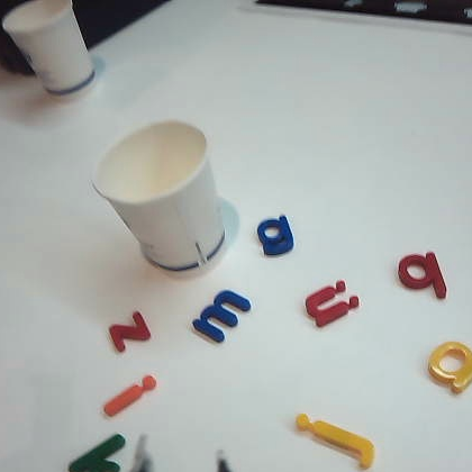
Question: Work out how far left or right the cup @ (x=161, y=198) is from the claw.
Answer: 1.3in left

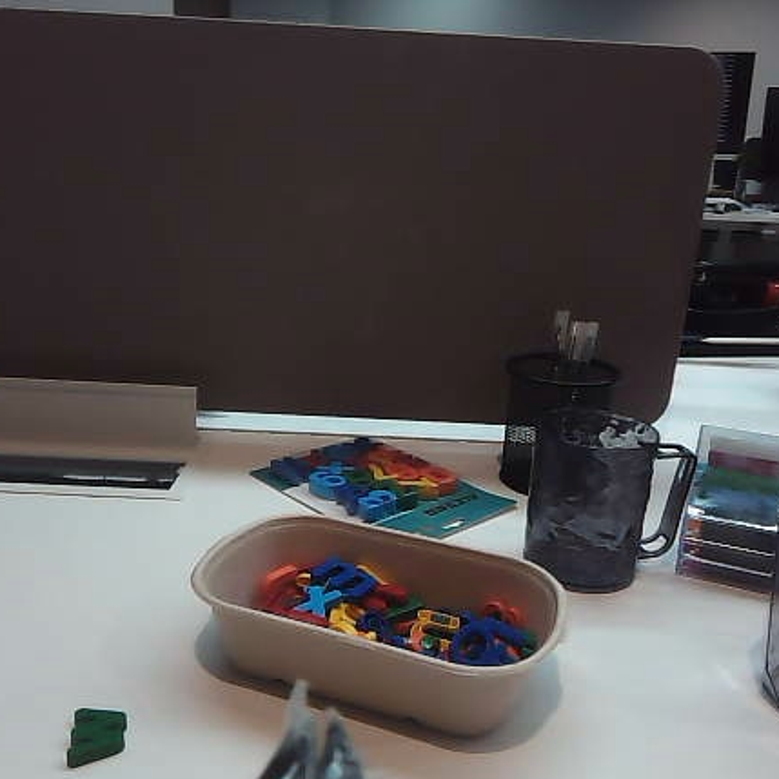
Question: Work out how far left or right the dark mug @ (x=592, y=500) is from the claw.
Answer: 4.8in right

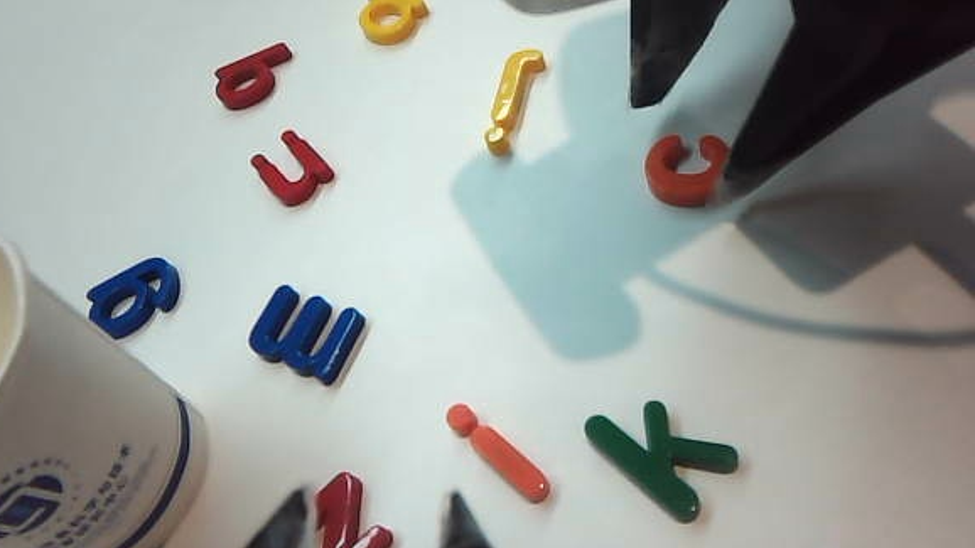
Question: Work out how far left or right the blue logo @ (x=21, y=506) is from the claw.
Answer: 3.3in left

